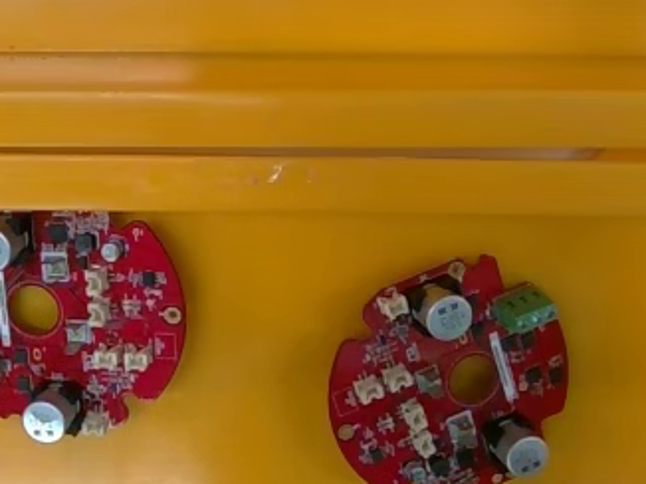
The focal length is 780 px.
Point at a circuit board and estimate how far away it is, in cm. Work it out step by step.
Position in the image: (397, 407)
Opposite edges: (371, 483), (516, 287)
Size in the image = sqrt((516 - 371)**2 + (483 - 287)**2) = 244 px
Physical size ~ 8.8 cm
Depth = focal length * physical size / size in the image = 780 * 8.8 / 244 = 28.1 cm
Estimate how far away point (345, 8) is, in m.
0.256
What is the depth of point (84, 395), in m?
0.277
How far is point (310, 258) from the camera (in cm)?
27.6
